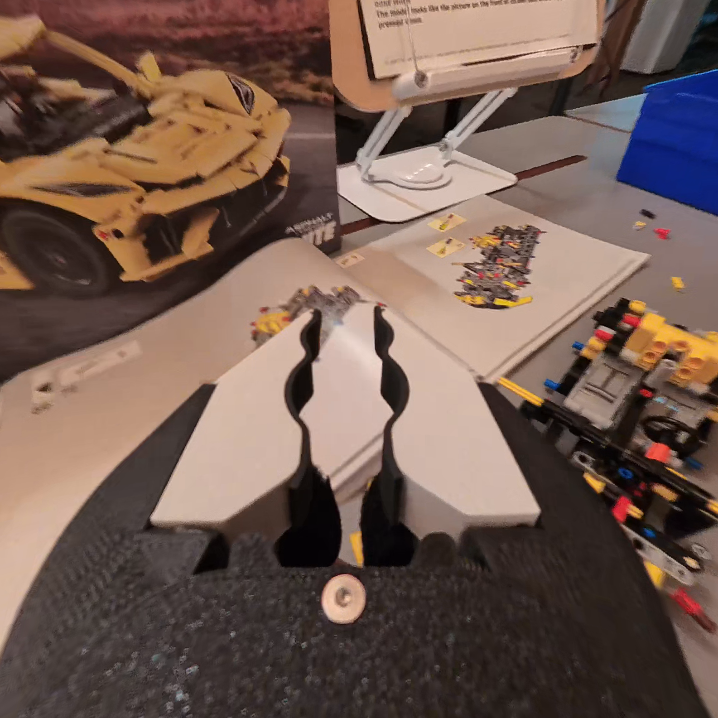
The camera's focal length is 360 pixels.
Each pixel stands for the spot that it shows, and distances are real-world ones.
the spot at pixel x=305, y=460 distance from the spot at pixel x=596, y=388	21 centimeters
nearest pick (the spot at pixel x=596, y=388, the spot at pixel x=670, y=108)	the spot at pixel x=596, y=388
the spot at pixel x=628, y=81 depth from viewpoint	378 centimeters
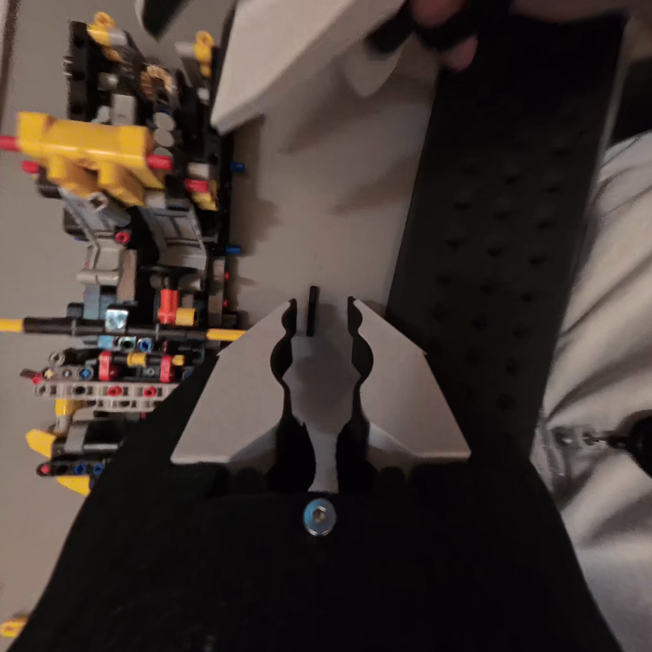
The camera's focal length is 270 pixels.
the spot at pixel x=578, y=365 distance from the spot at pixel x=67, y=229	29 centimeters
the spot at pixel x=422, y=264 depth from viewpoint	16 centimeters
